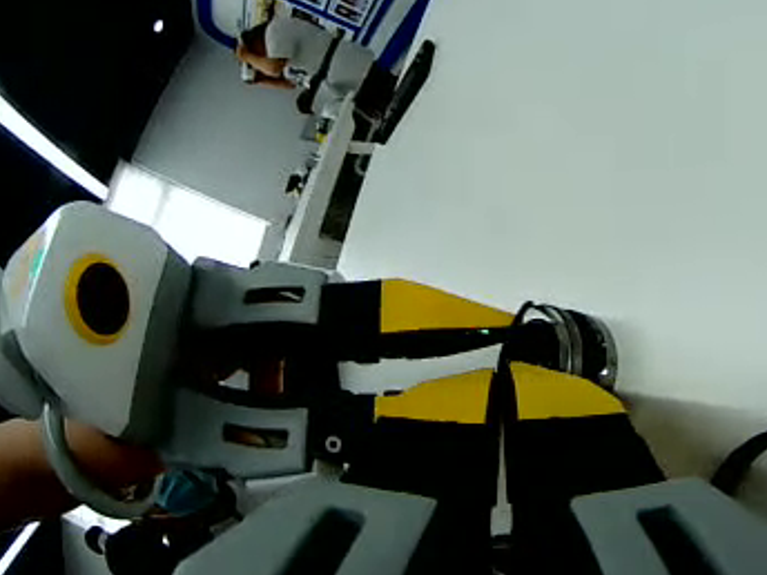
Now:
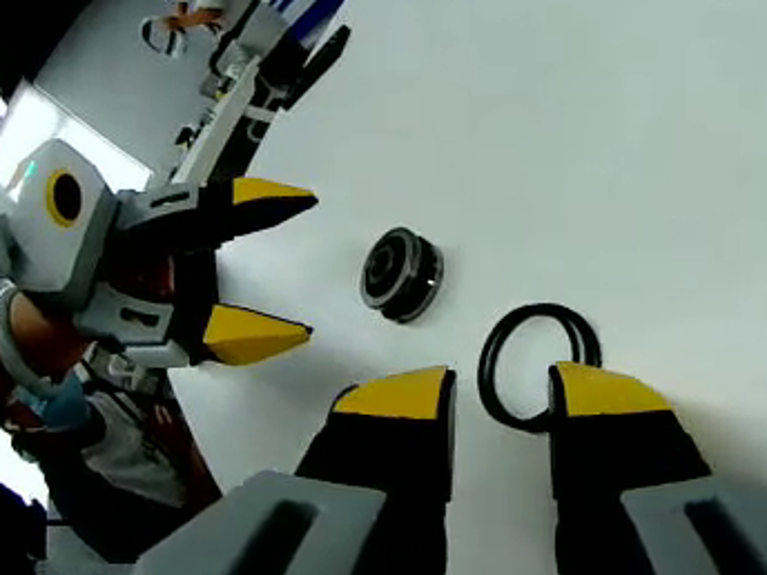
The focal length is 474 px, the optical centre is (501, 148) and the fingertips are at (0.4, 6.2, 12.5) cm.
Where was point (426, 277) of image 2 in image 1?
[598, 366]
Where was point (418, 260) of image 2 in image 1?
[579, 346]
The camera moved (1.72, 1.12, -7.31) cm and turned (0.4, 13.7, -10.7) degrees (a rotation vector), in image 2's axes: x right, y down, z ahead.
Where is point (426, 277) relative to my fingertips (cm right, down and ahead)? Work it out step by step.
In image 1: (598, 366)
Lens distortion: too large to triangulate
Estimated depth ≈ 20.4 cm
Right of the camera ≈ -3.3 cm
Down from the camera ≈ 5.8 cm
From the fingertips = (right, down, depth) - fingertips = (-3.3, 5.8, 20.4) - (0.4, 6.2, 12.5) = (-3.7, -0.4, 7.9) cm
Would closing now pinch that exact spot? no
